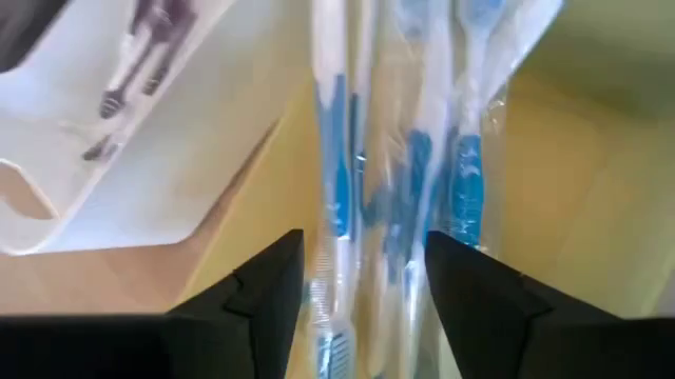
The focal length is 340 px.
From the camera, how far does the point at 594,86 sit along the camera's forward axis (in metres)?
0.152

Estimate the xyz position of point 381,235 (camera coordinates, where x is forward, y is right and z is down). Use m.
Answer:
(0.130, 0.017, 0.018)

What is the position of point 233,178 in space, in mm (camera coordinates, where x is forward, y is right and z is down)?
(210, -63, -6)

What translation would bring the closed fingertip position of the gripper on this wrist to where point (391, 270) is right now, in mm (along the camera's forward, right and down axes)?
(21, 11, 12)

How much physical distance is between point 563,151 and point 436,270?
110mm

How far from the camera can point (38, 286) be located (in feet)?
0.781

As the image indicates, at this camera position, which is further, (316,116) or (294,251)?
(316,116)

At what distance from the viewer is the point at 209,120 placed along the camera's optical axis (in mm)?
161

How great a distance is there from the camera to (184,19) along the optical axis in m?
0.165

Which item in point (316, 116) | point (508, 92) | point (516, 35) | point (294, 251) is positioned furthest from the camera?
point (508, 92)

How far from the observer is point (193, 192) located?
18.4 cm

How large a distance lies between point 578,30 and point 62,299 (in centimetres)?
32.6

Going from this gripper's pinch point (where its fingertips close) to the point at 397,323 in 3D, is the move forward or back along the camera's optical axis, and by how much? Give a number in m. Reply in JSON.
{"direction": "forward", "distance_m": 0.024}

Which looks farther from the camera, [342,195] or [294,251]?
[342,195]

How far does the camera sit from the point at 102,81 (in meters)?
0.228

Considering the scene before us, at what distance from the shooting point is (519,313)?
0.062 meters

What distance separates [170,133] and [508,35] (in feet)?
0.446

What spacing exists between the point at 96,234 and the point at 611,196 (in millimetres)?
229

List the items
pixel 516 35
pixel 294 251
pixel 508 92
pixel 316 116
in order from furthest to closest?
pixel 508 92 → pixel 316 116 → pixel 516 35 → pixel 294 251

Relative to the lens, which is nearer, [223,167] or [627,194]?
[627,194]

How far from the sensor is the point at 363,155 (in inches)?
4.98

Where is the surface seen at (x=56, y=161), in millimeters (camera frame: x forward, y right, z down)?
(216, -178, -17)

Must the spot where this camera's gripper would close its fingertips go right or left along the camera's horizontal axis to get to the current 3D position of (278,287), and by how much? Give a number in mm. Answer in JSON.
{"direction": "left", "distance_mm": 23}

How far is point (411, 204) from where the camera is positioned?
125mm

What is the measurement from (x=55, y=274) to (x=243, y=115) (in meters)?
0.186

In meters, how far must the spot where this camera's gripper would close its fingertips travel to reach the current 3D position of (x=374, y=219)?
0.023

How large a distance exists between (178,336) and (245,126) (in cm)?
16.1
